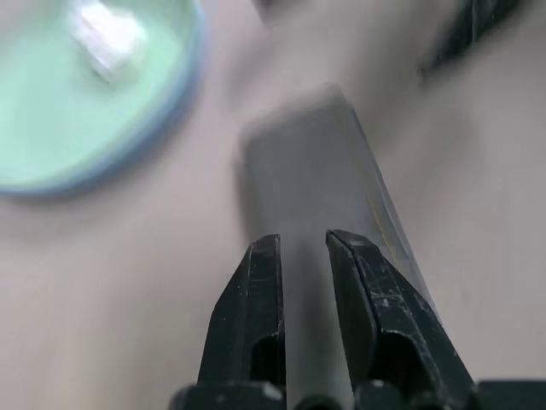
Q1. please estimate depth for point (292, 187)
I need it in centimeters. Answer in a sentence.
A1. Looking through the camera, point (292, 187) is about 14.4 centimeters away.

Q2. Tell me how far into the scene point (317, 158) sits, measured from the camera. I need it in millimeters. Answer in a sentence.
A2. From the viewpoint of this photo, point (317, 158) is 148 millimeters away.

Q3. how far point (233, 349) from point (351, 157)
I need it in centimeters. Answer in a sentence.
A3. Point (233, 349) and point (351, 157) are 10.5 centimeters apart.

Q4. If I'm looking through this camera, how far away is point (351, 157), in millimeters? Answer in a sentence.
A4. Along the camera's viewing axis, point (351, 157) is 145 millimeters out.

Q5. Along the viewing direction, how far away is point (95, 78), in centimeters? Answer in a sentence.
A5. In camera coordinates, point (95, 78) has a depth of 25.1 centimeters.

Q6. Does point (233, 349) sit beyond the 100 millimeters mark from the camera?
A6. nope

